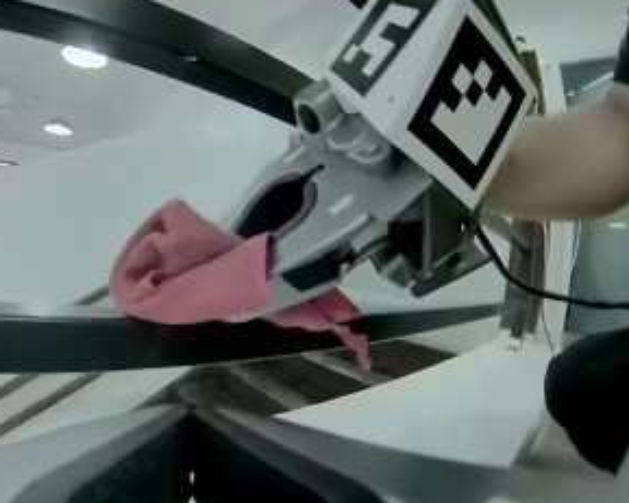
Operator: does point [327, 379] sit closer to the lens than point [236, 238] does
Robot: No
Operator: Please identify which of point [46, 94] and point [381, 221] is nearest the camera.
Robot: Point [381, 221]
Operator: Along the viewing direction, how far away is point [318, 131]? Round it.
Robot: Approximately 18 centimeters
